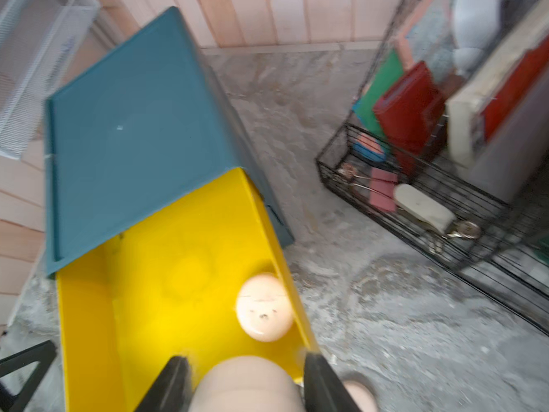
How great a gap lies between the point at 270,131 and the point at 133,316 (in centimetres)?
33.9

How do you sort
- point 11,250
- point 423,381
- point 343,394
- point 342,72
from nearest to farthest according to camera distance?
point 343,394, point 423,381, point 342,72, point 11,250

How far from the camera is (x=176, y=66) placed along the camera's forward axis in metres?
0.259

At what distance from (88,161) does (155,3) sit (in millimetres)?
493

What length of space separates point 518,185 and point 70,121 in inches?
18.15

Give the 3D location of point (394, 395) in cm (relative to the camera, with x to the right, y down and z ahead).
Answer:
(13.2, 19.7, 31.7)

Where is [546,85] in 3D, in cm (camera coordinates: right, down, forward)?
(25.2, -10.4, 28.6)

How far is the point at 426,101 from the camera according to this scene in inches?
13.78

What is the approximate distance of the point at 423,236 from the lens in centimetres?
36.0

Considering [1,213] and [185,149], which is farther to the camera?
[1,213]

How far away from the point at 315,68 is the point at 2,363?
1.797ft

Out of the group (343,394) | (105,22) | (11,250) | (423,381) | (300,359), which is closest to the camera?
(343,394)

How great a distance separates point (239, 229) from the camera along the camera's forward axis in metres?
0.261

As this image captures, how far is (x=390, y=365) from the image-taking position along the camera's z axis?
1.073ft

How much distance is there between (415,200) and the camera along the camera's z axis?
336 millimetres

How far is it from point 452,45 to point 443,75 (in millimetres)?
32

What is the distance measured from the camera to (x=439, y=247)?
0.352 meters

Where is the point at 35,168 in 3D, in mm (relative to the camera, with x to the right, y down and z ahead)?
(-518, -75, 551)

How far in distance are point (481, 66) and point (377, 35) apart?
265mm

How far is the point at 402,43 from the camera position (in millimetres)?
323

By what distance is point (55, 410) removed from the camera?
407mm

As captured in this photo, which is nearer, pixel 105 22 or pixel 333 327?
pixel 333 327
